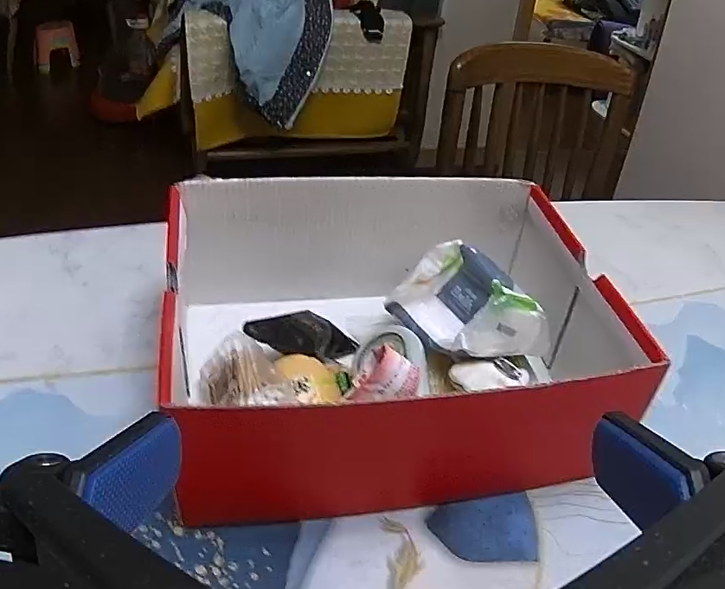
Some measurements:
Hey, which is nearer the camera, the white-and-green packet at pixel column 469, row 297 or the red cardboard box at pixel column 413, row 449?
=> red cardboard box
